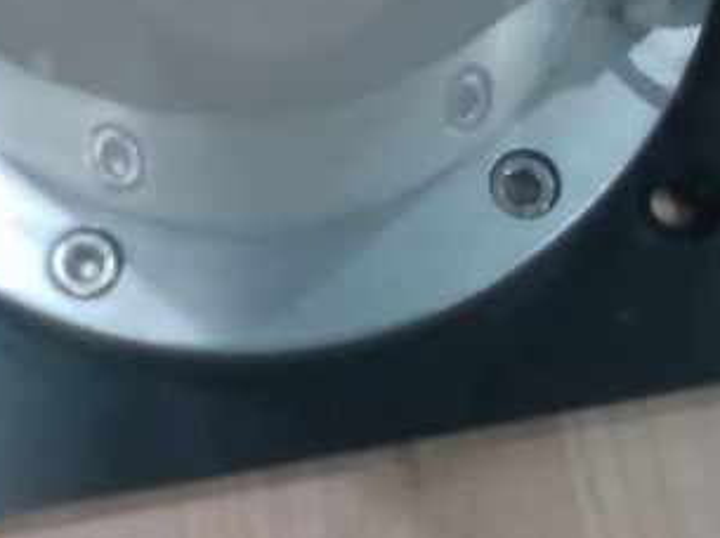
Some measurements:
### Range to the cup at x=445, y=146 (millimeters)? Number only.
Not in this picture.

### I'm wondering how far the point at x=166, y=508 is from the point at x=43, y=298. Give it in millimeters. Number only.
34

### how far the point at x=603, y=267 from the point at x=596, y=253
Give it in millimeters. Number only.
2

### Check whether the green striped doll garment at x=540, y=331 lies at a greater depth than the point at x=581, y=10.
Green striped doll garment not found.

